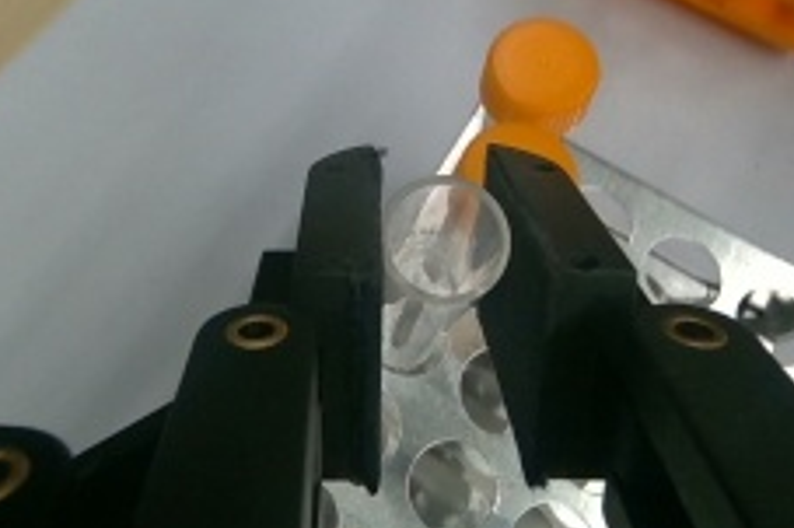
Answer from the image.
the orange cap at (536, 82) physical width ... 20 millimetres
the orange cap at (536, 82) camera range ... 138 millimetres
